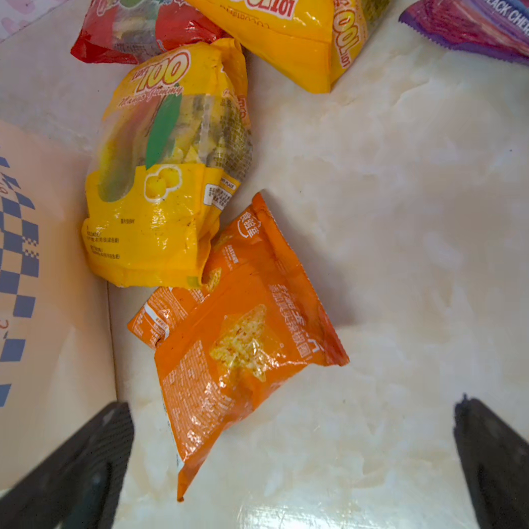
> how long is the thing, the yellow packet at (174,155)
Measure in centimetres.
18 cm
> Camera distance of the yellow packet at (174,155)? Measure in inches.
9 in
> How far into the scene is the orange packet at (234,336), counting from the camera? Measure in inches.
8 in
